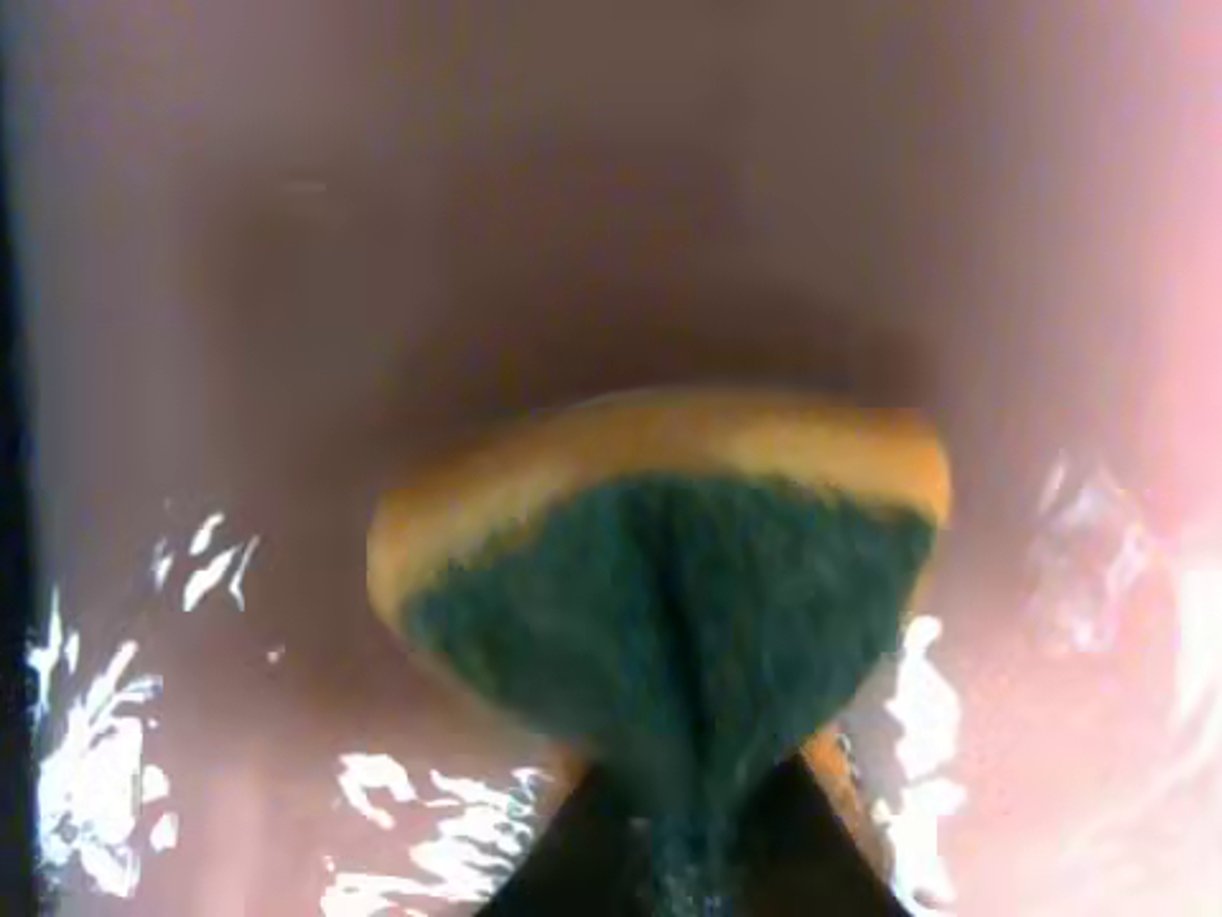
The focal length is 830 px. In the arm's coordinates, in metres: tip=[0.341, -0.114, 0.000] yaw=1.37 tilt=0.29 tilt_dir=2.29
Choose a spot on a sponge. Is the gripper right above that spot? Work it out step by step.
Sponge: at (650, 561)
Going straight down, the gripper lands at: (691, 753)
Gap right in the image ~ -0.006 m
Gap up in the image ~ 0.028 m
Image right, in the arm's axes = (cos(yaw), sin(yaw)) = (cos(1.37), sin(1.37)) = (0.199, 0.980)
Image up, in the arm's axes = (-sin(yaw), cos(yaw)) = (-0.980, 0.199)
Move = gap right * image right + gap up * image up = -0.006 * (0.199, 0.980) + 0.028 * (-0.980, 0.199) = (-0.029, 0.000) m
Target = tip + move = (0.341, -0.114) + (-0.029, 0.000) = (0.312, -0.114) m
Distance to move = sqrt((-0.029)**2 + 0.000**2) = 0.029 m
Lined up (within 0.02 m)? 0.029 >= 0.02, so no
